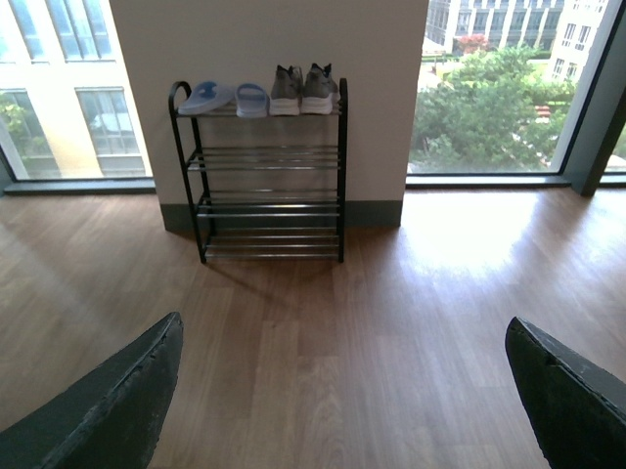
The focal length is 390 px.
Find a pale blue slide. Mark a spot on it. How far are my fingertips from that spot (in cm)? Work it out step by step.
Where the fingertips would meet: pixel (343, 326), depth ~ 10.0 cm
Pale blue slide: pixel (204, 97), depth ~ 115.0 cm
Ahead = object depth - fingertip depth = 115.0 - 10.0 = 105.0 cm
Right of the fingertips ~ -32.9 cm
Down from the fingertips ~ -44.4 cm
Total distance = sqrt(ahead**2 + right**2 + down**2) = sqrt(105.0**2 + (-32.9)**2 + (-44.4)**2) = 118.7 cm
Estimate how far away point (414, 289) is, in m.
1.212
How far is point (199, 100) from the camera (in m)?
1.141
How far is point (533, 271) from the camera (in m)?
1.278
